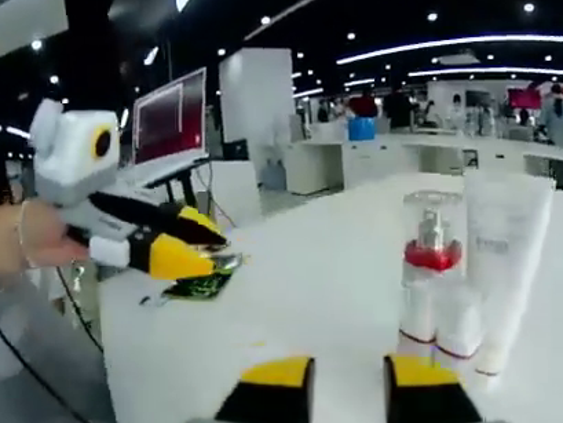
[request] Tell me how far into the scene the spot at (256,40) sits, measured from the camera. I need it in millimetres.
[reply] 4635
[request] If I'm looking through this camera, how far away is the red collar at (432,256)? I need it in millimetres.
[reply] 177
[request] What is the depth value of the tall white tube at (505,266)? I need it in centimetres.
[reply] 14
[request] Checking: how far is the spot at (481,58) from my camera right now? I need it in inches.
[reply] 161
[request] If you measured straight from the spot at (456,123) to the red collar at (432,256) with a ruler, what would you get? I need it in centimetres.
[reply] 581
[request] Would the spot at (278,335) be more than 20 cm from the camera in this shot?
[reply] Yes
